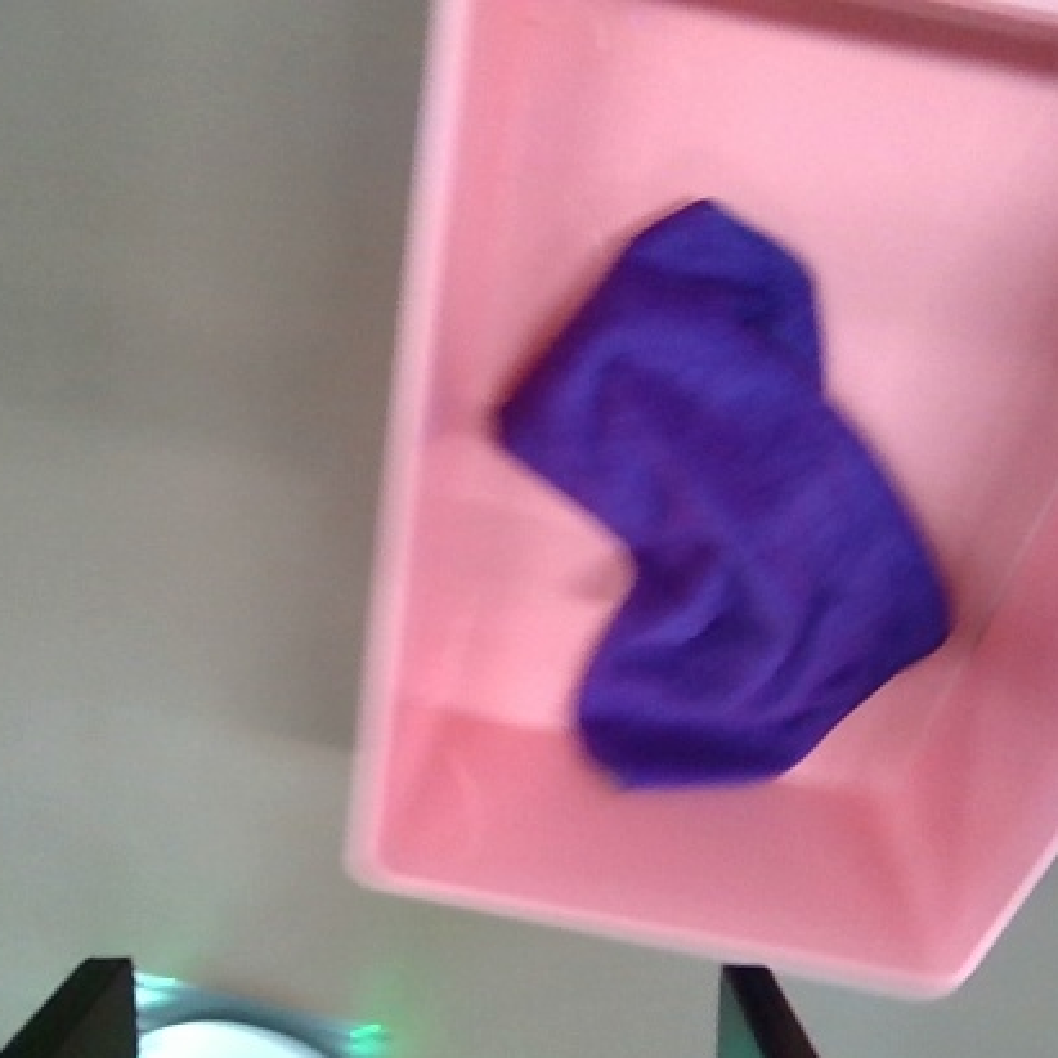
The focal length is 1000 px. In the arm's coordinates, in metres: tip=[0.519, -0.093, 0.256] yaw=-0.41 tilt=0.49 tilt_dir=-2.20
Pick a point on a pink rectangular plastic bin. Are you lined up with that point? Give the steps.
Pink rectangular plastic bin: at (1048, 207)
Spot straight below the gripper: (538, 426)
Error right in the picture ≈ 0.160 m
Error up in the picture ≈ 0.074 m
Picture right, in the arm's axes = (cos(yaw), sin(yaw)) = (cos(-0.41), sin(-0.41)) = (0.917, -0.399)
Picture up, in the arm's axes = (-sin(yaw), cos(yaw)) = (0.399, 0.917)
Move = error right × picture right + error up × picture up = 0.160 × (0.917, -0.399) + 0.074 × (0.399, 0.917) = (0.176, 0.004) m
New position = tip + move = (0.519, -0.093) + (0.176, 0.004) = (0.695, -0.089) m
Length of the move = √(0.176² + 0.004²) = 0.176 m
Lined up (within 0.02 m)? 0.176 ≥ 0.02, so no
